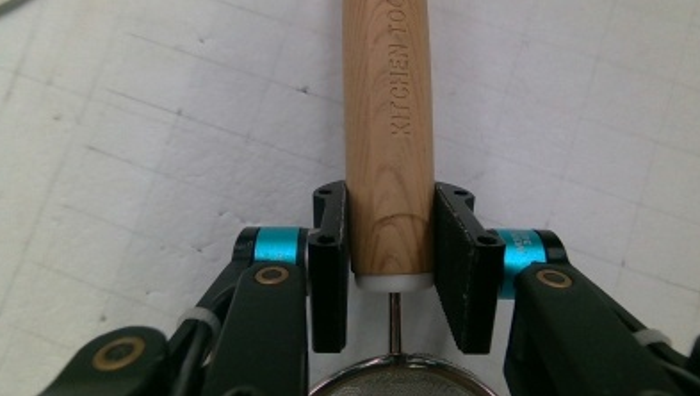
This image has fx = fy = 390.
So how far away from us is the spot at 298,293 in this picture in cm? No need to be exact. Digits only.
6

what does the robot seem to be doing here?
gripping a kitchen strainer by its handle

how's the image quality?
a bit soft and grainy, with dull lighting

I need the actual distance from the spot at 91,295 to the handle @ 389,116, not the on-screen one. Measure in cm. No need to be exact. Digits only.
10

How far is the spot at 344,61 from where the picture was taken in cm? No need to be exact. Digits only.
9

What distance is the handle @ 389,116 from the camera at in cm? No need to be exact. Digits only.
9

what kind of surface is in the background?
a scuffed white surface with faint grid lines

